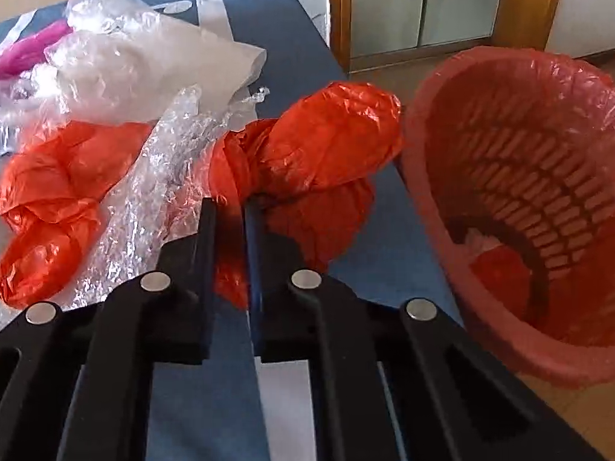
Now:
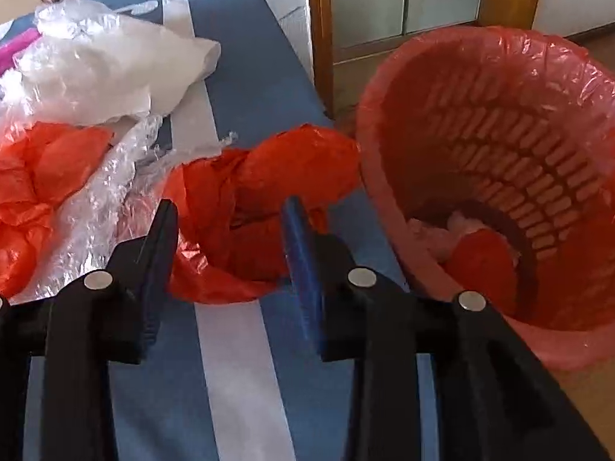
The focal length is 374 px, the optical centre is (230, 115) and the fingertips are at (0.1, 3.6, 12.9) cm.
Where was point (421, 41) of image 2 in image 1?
[460, 60]
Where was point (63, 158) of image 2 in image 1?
[100, 154]
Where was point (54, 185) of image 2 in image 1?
[92, 181]
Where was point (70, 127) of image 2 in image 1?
[107, 125]
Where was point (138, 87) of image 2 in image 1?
[181, 90]
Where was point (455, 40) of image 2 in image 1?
[489, 60]
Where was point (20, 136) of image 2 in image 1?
[53, 135]
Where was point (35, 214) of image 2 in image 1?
[78, 209]
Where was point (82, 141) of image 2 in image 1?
[120, 136]
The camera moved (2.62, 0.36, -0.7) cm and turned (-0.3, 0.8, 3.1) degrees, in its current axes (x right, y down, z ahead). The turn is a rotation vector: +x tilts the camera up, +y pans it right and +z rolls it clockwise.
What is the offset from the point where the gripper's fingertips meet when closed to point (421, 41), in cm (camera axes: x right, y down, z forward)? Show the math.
Match in image 1: (460, 60)
Lens distortion: too large to triangulate
Depth by eye: about 27.1 cm
Right of the camera: about 15.5 cm
Down from the camera: about -6.0 cm
Offset = (right, down, depth) - fingertips = (15.5, -6.0, 27.1) - (0.1, 3.6, 12.9) = (15.4, -9.6, 14.2) cm
Is that point where the fingertips would close? no
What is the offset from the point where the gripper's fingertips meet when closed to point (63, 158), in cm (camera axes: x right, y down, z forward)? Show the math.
Match in image 1: (100, 154)
Lens distortion: too large to triangulate
Depth by eye: about 19.3 cm
Right of the camera: about -9.4 cm
Down from the camera: about 2.4 cm
Offset = (right, down, depth) - fingertips = (-9.4, 2.4, 19.3) - (0.1, 3.6, 12.9) = (-9.5, -1.2, 6.4) cm
Is that point where the fingertips would close? no
